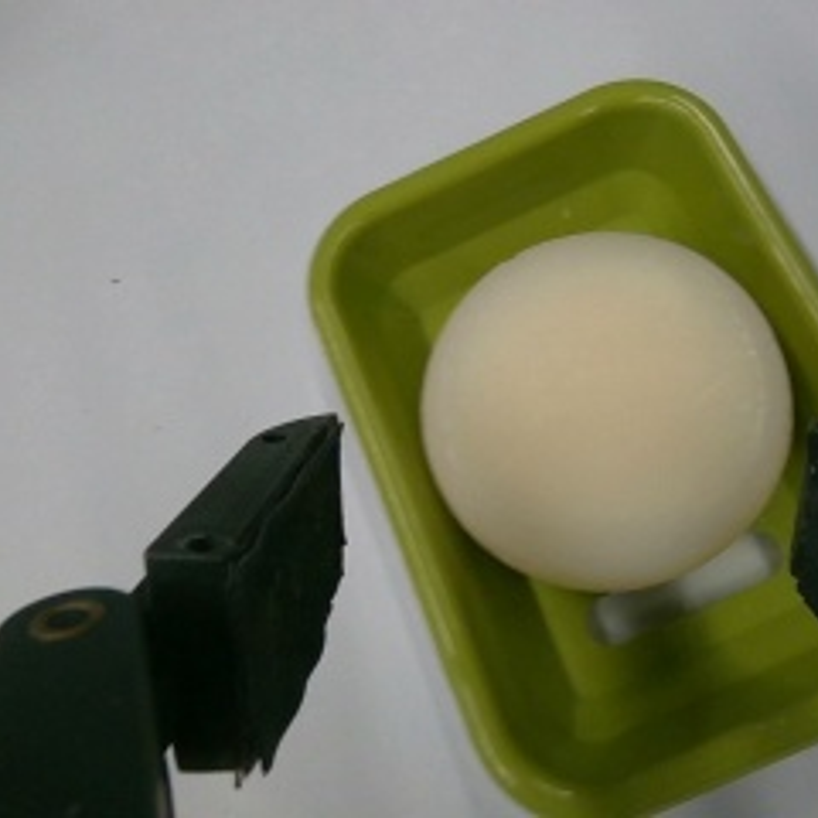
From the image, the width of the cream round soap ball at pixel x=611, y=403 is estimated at 6.5 cm.
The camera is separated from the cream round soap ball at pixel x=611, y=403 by 12.6 cm.
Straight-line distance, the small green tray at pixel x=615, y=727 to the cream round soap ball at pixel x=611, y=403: 6.1 cm.
